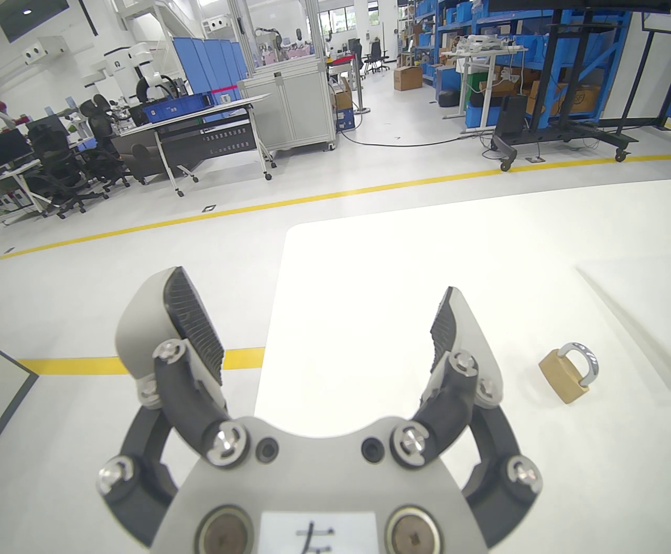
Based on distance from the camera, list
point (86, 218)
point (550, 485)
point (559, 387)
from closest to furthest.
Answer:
1. point (550, 485)
2. point (559, 387)
3. point (86, 218)

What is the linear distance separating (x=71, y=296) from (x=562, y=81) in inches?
177.40

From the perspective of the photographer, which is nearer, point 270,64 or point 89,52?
point 270,64

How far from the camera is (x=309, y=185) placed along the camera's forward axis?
2.424 metres

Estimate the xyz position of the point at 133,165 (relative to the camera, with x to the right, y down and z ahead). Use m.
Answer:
(-2.583, -1.492, 3.220)

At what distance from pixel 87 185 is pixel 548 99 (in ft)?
19.722

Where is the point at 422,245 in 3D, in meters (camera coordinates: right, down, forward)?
(0.163, -0.054, 0.422)

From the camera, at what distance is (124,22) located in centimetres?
462.0

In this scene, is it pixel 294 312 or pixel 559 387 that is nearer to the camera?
pixel 559 387

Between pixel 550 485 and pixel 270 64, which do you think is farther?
pixel 270 64

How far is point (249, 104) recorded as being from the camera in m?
2.506

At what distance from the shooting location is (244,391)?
1.024 m

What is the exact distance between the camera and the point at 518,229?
40.9 centimetres

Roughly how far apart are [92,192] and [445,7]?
6670mm

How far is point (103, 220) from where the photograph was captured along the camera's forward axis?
2.760 m

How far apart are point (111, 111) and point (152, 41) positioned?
359.9 centimetres

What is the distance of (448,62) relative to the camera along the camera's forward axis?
3.922 metres

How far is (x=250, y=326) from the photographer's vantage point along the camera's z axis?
1.286 m

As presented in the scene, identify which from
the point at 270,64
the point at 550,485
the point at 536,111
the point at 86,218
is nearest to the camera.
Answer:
the point at 550,485

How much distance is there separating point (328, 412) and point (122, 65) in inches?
169.29

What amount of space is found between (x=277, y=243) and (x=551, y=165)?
2.237 metres

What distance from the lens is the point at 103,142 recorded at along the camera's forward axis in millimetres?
3228

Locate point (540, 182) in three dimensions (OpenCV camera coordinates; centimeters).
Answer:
(156.2, -68.9, 173.8)
